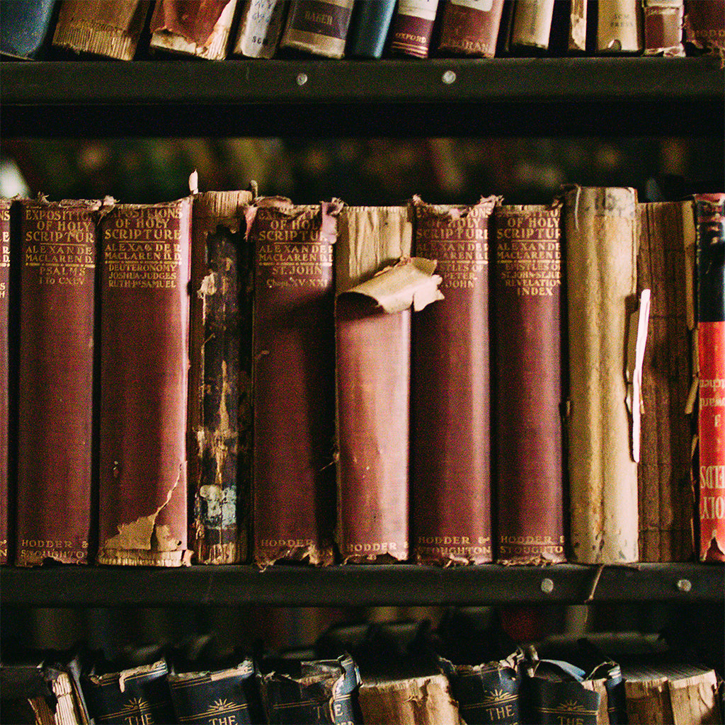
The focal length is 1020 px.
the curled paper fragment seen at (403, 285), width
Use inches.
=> Approx. 1.1in.
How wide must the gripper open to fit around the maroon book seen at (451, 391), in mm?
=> Approx. 44mm.
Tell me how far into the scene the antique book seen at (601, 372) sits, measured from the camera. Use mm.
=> Approx. 601mm.
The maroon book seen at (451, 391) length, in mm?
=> Approx. 208mm.
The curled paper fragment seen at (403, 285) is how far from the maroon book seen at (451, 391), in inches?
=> Approx. 2.7in.
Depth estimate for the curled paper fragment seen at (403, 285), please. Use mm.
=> Approx. 591mm.
